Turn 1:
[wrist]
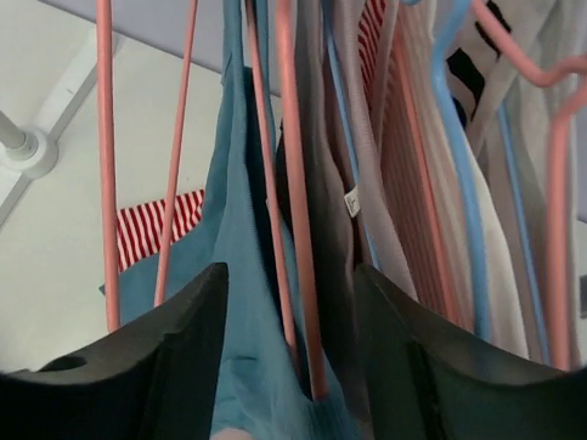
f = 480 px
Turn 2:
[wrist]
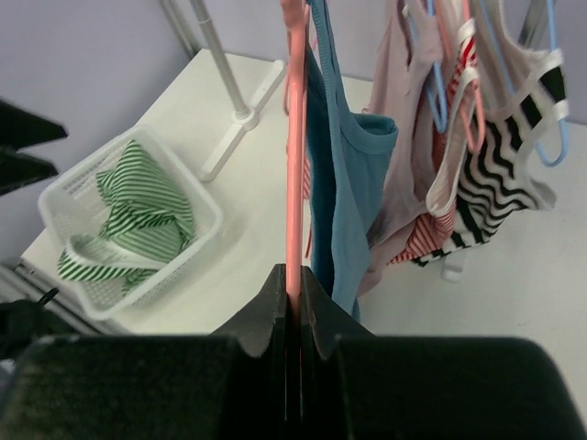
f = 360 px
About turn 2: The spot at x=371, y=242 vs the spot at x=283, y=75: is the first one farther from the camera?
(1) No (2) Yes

(1)

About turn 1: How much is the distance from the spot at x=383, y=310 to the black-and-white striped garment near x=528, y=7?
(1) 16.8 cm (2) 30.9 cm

(1)

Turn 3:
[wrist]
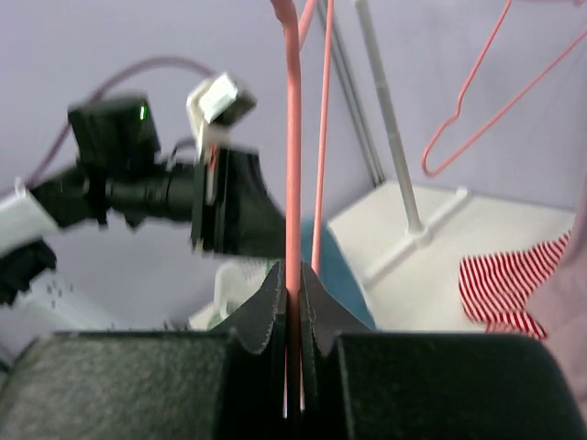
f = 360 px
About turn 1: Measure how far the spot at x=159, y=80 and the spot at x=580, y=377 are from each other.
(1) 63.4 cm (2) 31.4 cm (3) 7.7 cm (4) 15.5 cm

(1)

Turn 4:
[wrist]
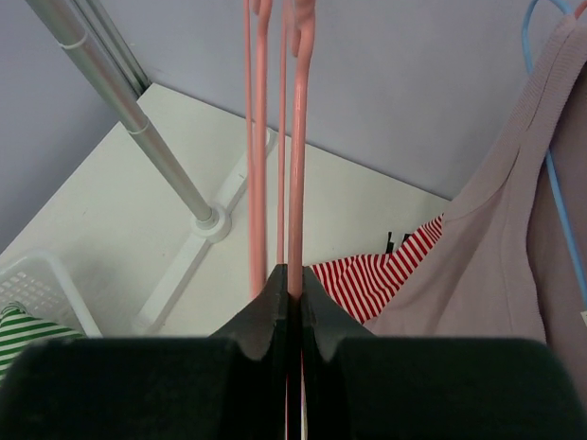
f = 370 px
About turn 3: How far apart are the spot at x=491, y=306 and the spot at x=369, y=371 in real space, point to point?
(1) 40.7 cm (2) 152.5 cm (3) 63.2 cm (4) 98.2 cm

(3)

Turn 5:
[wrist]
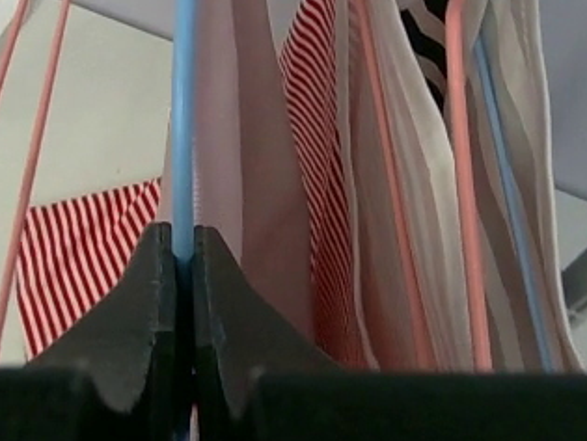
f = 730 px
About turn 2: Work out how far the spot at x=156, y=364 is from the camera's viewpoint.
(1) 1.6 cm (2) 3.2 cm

(2)

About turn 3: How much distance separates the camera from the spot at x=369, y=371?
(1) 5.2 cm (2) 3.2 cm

(2)

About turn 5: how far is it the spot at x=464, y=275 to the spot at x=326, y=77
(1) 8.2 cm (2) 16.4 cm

(2)

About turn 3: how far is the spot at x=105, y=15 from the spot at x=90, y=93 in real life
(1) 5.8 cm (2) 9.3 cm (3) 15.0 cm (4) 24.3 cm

(3)

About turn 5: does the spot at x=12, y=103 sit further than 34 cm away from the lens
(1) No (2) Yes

(2)

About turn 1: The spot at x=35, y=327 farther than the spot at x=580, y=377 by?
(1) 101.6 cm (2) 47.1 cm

(2)

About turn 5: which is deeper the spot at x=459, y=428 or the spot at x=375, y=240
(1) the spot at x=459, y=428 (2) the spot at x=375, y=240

(2)

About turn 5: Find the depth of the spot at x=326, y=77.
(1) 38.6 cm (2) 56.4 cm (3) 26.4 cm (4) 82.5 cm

(1)

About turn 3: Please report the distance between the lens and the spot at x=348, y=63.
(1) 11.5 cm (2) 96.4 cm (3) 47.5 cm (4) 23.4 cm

(2)

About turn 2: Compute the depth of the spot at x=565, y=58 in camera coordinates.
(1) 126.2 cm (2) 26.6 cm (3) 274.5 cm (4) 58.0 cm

(4)

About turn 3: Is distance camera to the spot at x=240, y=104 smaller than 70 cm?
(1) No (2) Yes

(2)

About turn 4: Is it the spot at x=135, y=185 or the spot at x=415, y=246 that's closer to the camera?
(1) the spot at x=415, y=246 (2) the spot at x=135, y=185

(1)

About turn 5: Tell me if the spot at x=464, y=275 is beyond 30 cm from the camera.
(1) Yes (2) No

(2)

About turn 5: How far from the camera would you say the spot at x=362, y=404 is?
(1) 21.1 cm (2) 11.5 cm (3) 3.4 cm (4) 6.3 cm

(3)

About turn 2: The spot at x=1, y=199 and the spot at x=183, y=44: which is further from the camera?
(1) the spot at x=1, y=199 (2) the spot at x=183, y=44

(2)

